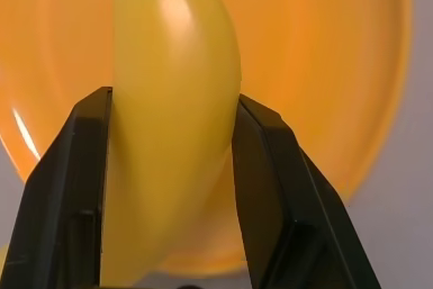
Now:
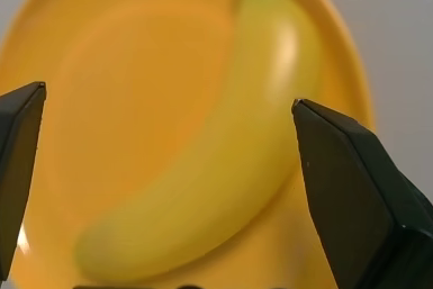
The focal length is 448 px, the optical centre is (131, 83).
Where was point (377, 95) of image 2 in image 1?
out of view
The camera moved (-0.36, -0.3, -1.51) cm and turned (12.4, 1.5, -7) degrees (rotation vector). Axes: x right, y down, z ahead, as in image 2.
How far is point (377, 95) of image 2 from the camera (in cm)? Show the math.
Same point in image 1: out of view, so can't triangulate
Depth by eye ≈ 15.1 cm
